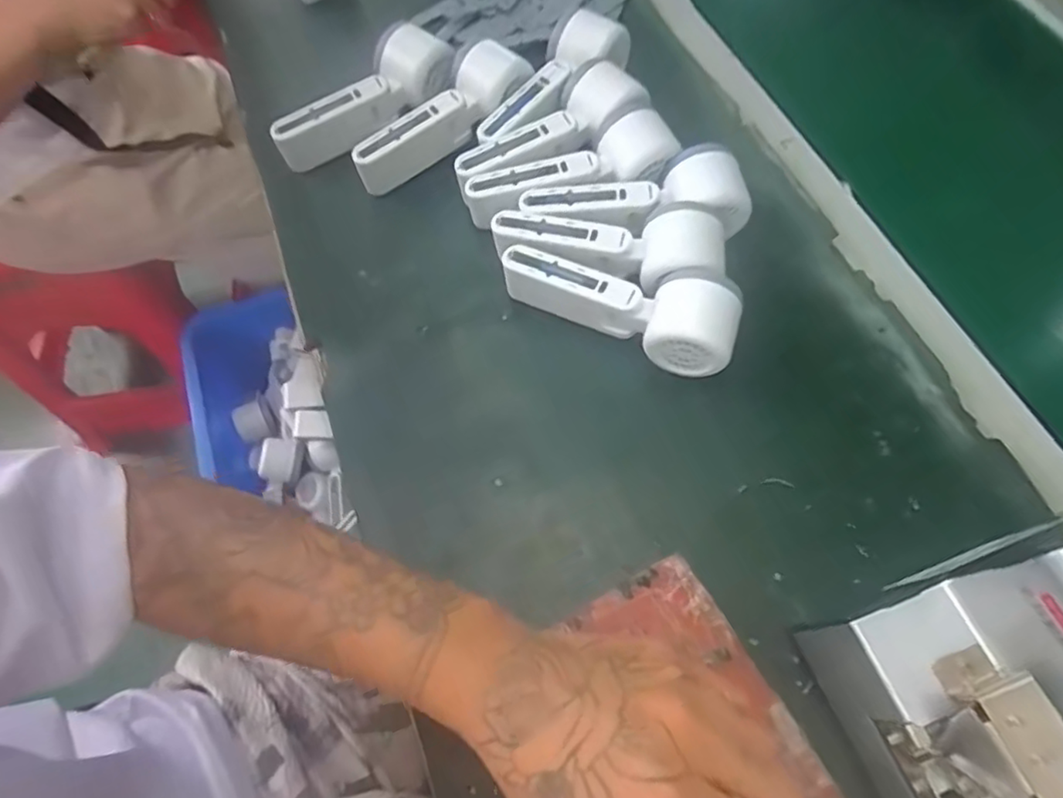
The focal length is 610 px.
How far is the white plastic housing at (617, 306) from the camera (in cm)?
42.0
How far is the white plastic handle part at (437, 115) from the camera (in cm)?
48.8
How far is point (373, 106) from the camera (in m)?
0.475
